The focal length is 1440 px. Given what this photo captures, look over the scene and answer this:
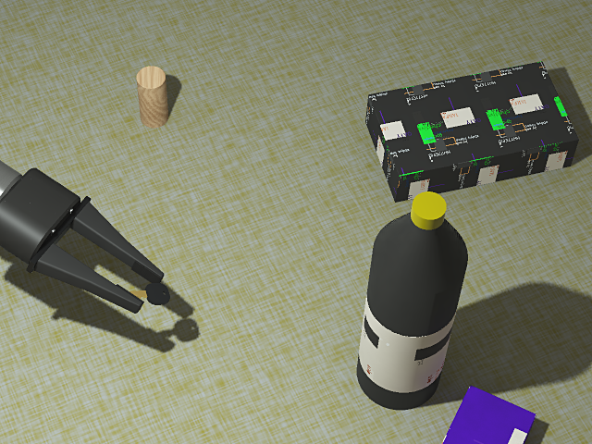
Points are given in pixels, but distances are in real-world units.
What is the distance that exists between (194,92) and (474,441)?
1.813 ft

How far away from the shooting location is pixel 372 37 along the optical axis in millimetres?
1780

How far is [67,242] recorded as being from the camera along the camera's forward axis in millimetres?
1600

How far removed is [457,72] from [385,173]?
0.182 metres

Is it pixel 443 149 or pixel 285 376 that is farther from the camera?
pixel 443 149

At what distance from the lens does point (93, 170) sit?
5.432ft

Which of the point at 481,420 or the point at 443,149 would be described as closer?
the point at 481,420

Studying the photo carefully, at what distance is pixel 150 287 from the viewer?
4.694ft

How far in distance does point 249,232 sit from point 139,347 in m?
0.186

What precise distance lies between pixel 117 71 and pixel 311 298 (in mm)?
390

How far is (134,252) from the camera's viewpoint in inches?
56.73

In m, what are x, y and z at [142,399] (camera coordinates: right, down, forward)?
(-0.159, 0.183, 1.496)

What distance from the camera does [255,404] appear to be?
149.6cm

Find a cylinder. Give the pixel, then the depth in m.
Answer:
(153, 96), 1.643 m

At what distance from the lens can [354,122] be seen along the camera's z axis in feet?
5.595

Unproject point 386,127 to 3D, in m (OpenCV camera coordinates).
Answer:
(0.102, -0.107, 1.636)

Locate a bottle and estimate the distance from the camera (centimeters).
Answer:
(411, 305), 132.2 centimeters

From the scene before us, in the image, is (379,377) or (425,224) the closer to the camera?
(425,224)

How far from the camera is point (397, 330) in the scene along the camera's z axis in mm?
1365
